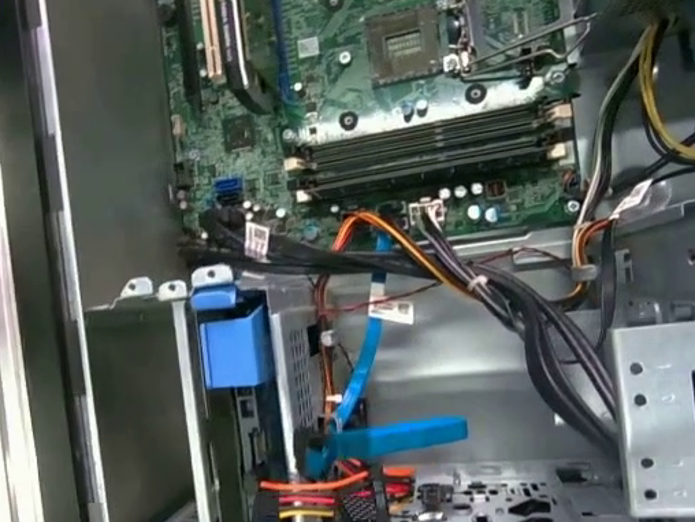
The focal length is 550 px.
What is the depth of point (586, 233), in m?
0.286
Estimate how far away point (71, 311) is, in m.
0.225
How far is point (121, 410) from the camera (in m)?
0.279
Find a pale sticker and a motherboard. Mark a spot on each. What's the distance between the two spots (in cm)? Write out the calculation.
Pale sticker: pixel (309, 45), depth ≈ 34.5 cm
Motherboard: pixel (407, 99), depth ≈ 32.9 cm
Offset across the image ≈ 7.1 cm
Depth offset = 34.5 − 32.9 = 1.6 cm
Total distance = √(offset across the image² + depth offset²) = √(7.1² + 1.6²) = 7.3 cm
